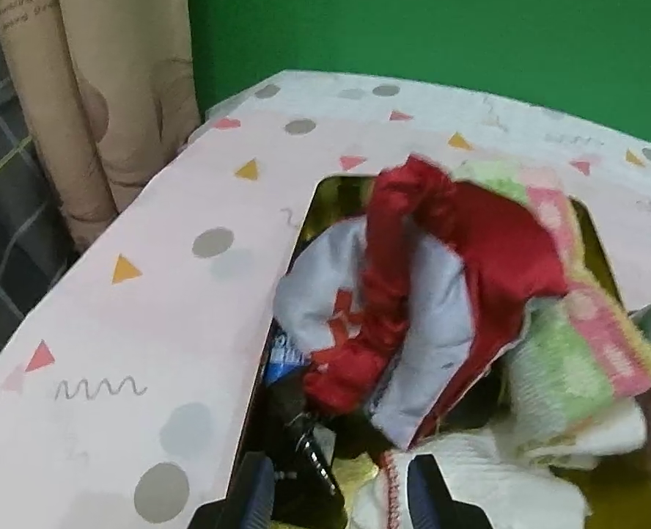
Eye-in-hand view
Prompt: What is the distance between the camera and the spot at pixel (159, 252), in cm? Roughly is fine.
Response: roughly 33cm

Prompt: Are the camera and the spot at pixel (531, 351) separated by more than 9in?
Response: no

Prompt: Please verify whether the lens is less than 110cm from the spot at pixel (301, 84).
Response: yes

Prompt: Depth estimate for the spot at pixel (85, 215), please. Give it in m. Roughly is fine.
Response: roughly 0.48m

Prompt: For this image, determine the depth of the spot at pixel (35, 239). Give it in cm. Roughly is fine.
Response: roughly 63cm

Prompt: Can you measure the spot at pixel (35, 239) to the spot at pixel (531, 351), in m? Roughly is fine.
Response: roughly 0.74m

